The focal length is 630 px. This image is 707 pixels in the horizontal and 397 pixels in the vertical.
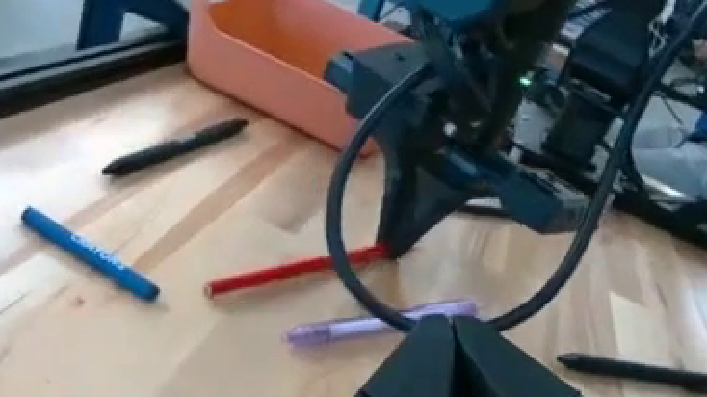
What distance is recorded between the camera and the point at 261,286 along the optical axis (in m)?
0.34

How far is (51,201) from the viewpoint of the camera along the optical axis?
1.106 feet

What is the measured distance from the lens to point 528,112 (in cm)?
74.0

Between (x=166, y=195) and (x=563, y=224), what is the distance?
0.771 feet

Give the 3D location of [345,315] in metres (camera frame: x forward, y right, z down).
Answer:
(0.339, -0.004, 0.064)

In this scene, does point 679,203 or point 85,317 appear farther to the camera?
point 679,203

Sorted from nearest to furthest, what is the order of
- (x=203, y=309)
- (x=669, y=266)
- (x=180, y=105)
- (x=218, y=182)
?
1. (x=203, y=309)
2. (x=218, y=182)
3. (x=180, y=105)
4. (x=669, y=266)

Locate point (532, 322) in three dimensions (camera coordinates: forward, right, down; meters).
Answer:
(0.394, 0.117, 0.081)

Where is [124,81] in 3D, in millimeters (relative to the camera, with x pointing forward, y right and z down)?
(492, -172, -87)

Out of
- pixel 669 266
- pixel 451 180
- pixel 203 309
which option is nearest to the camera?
pixel 203 309

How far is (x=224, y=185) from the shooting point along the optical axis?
1.347 feet

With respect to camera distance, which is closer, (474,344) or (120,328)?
(474,344)

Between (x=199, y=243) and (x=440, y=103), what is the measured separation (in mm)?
151

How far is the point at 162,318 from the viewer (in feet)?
0.95

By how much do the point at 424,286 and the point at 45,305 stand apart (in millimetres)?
210

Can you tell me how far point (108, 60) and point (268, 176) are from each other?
0.492ft

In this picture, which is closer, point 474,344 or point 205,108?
point 474,344

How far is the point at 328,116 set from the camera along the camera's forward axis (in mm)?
503

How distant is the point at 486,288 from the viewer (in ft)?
1.36

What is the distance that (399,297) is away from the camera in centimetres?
36.8

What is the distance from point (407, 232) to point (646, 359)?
18.8 cm

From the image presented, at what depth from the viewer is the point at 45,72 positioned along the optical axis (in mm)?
427

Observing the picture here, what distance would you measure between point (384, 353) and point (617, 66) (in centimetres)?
42.0
